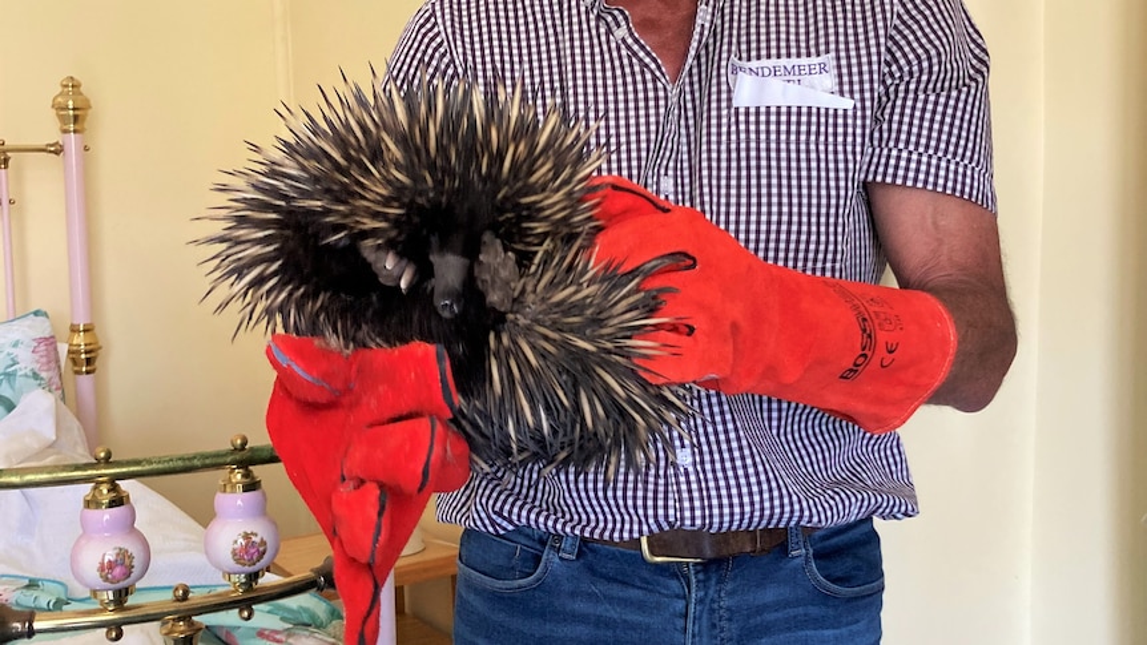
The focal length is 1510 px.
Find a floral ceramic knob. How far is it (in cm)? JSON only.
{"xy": [109, 543], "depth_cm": 158.6}
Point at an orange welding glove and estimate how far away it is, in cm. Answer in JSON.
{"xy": [775, 319], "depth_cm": 115.3}
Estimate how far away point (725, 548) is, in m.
1.306
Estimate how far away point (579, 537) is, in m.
1.338
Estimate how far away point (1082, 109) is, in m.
1.534
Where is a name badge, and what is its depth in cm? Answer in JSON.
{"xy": [787, 83], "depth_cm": 135.7}
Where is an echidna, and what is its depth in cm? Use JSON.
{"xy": [455, 262], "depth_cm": 105.1}
